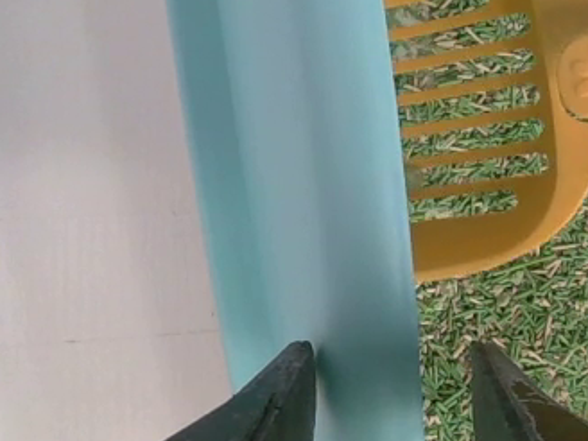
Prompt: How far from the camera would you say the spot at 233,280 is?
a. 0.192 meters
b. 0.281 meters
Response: a

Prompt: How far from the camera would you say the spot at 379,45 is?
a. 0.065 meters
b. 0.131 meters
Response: b

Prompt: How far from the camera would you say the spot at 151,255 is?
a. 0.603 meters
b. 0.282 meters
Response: b

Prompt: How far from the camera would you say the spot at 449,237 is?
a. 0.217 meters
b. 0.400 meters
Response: a

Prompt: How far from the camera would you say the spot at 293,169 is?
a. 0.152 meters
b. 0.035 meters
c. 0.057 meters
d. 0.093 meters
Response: a

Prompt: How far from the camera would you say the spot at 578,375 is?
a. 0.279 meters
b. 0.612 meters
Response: a

